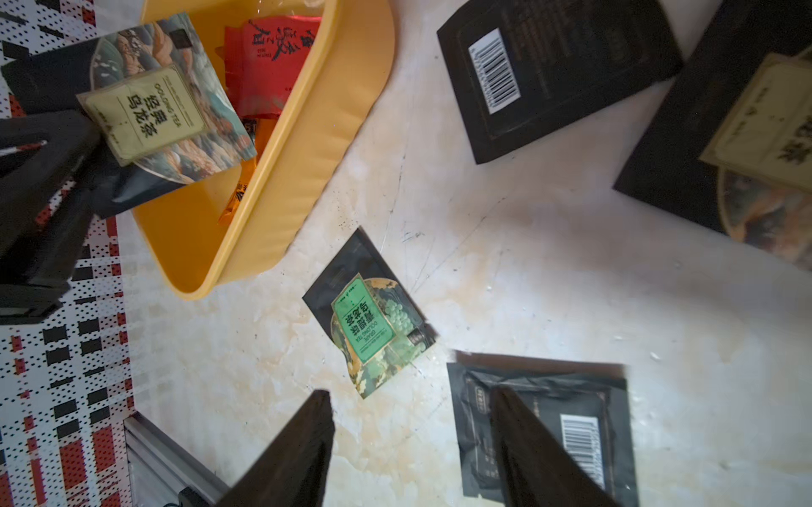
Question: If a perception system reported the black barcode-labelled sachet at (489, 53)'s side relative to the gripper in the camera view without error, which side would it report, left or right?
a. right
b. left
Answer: a

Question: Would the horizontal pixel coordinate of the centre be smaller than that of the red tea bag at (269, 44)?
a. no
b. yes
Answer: a

